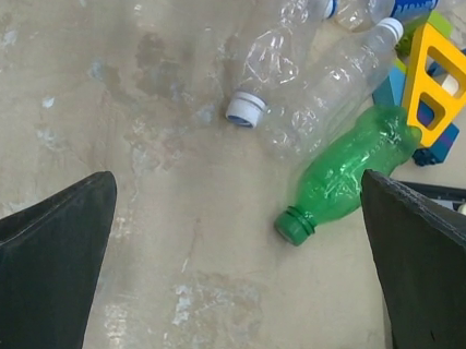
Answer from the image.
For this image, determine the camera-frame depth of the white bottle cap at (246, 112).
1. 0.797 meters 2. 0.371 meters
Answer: 2. 0.371 meters
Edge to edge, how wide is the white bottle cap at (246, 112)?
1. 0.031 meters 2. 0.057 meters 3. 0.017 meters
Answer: 1. 0.031 meters
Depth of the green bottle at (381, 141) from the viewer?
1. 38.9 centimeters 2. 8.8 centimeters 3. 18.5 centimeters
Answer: 1. 38.9 centimeters
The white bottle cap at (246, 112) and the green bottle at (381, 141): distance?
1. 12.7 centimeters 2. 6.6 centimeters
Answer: 1. 12.7 centimeters
